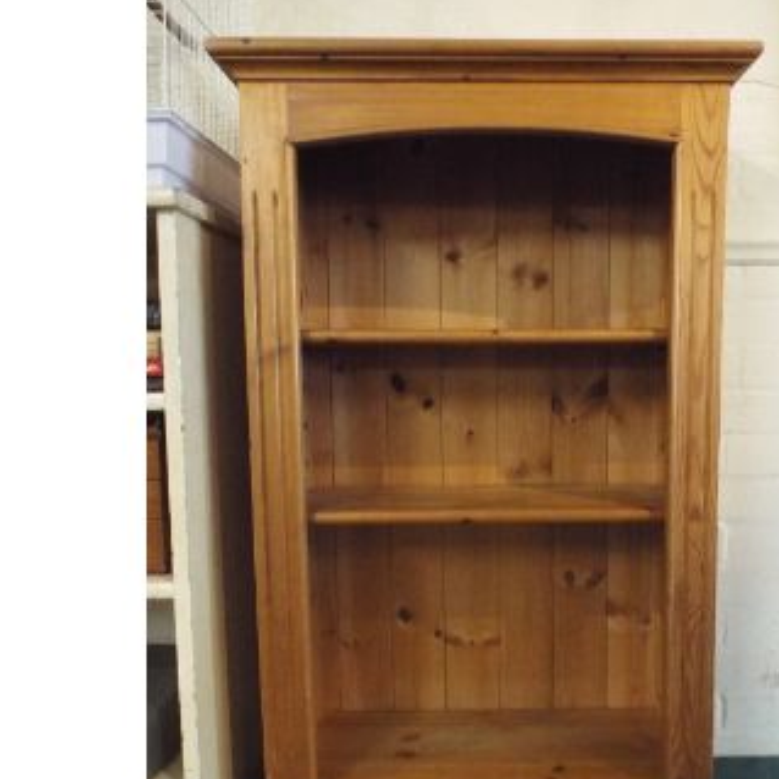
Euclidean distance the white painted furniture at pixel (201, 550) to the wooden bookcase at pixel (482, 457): 1.6 ft
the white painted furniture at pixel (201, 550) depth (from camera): 4.5 ft
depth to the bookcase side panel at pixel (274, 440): 4.5 ft
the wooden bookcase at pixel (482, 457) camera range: 5.5 ft
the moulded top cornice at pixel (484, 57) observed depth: 4.4 ft
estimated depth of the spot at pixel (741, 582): 5.7 ft
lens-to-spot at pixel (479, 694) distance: 5.6 ft
